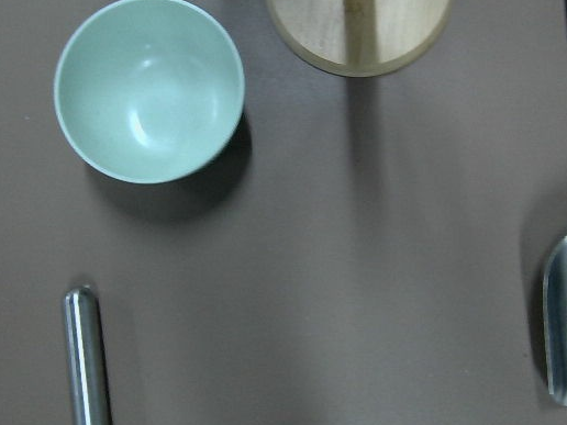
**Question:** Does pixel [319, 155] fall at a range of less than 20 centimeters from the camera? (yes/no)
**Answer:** No

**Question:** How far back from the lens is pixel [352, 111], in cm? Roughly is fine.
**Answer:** 40

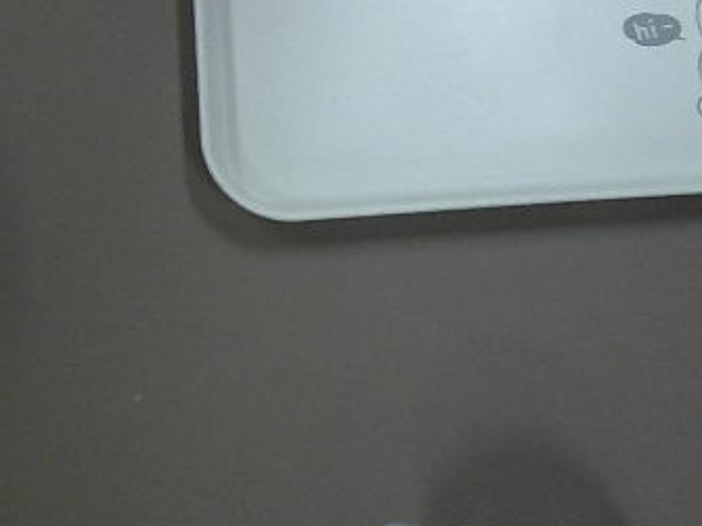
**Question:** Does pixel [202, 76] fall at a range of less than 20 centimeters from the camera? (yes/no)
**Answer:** No

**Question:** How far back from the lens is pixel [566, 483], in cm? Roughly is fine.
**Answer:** 38

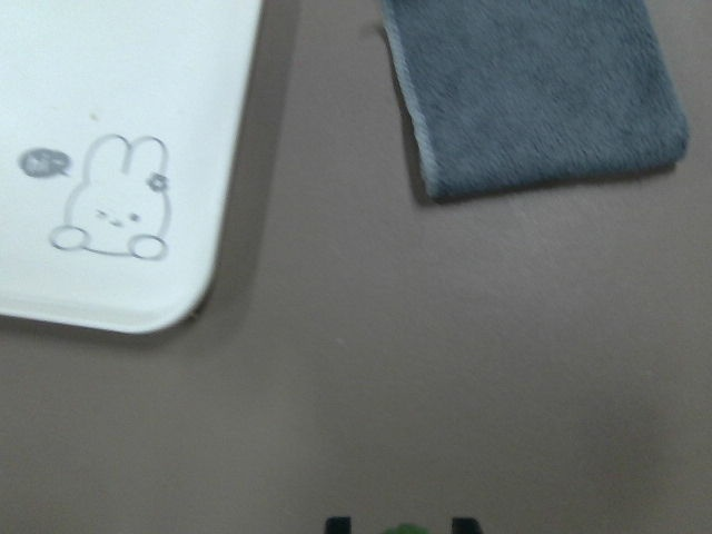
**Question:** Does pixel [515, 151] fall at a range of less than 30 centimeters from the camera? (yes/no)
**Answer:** Yes

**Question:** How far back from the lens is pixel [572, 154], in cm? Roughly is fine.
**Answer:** 23

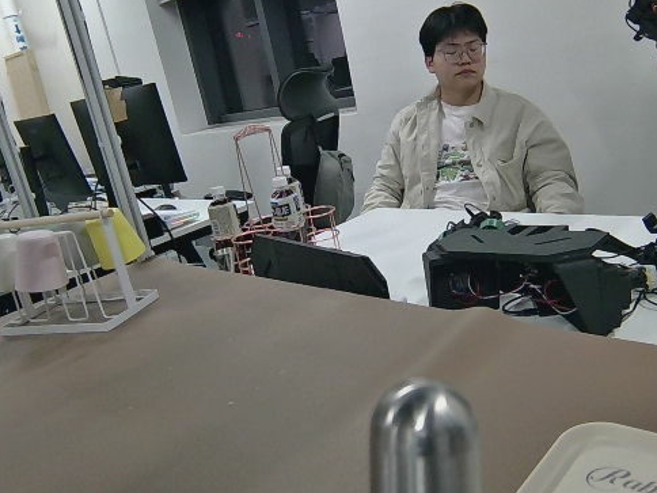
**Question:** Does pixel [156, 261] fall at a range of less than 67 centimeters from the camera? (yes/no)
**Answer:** No

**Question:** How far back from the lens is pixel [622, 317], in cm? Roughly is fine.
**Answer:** 87

